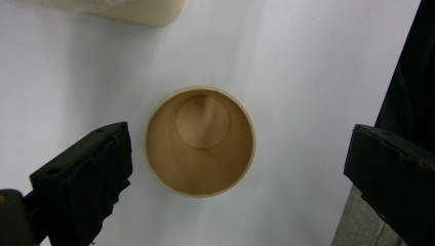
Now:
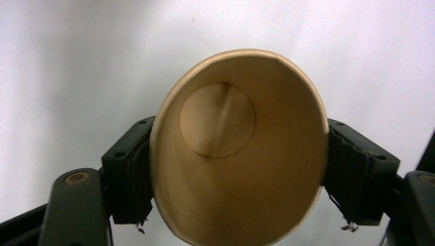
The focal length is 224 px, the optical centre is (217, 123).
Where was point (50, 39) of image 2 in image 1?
[83, 75]
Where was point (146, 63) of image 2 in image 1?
[145, 86]
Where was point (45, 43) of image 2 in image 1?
[80, 78]
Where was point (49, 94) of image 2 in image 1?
[83, 111]
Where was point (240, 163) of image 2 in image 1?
[214, 154]
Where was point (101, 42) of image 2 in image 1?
[115, 74]
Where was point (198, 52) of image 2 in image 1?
[181, 77]
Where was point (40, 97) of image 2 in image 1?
[77, 114]
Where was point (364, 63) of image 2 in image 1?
[308, 75]
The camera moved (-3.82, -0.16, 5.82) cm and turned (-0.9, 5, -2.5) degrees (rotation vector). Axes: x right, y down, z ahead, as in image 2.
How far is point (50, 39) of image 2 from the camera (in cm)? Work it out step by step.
Match in image 1: (83, 75)
Lens distortion: small
With the camera's turn undone = (83, 75) rotated by (0.9, -5, 2.5) degrees = (57, 62)
Parallax in y = 62 − 39 = 23 px
Pixels from centre = 62 − 123 = -61 px
Depth = (focal length × move down − pixels from centre × move ahead) ÷ parallax = (224 × (-0.16) − (-61) × 5.82) ÷ 23 = (-35.84 − (-355.02)) ÷ 23 = 319.18 ÷ 23 = 13.9 cm
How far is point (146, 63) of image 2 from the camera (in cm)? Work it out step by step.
Match in image 1: (145, 86)
Lens distortion: small
With the camera's turn undone = (145, 86) rotated by (0.9, -5, 2.5) degrees = (124, 77)
Parallax in x = 124 − 146 = -22 px
Pixels from centre = 124 − 217 = -93 px
Depth = (focal length × move right − pixels from centre × move ahead) ÷ parallax = (224 × (-3.82) − (-93) × 5.82) ÷ (-22) = (-855.68 − (-541.26)) ÷ (-22) = -314.42 ÷ (-22) = 14.3 cm
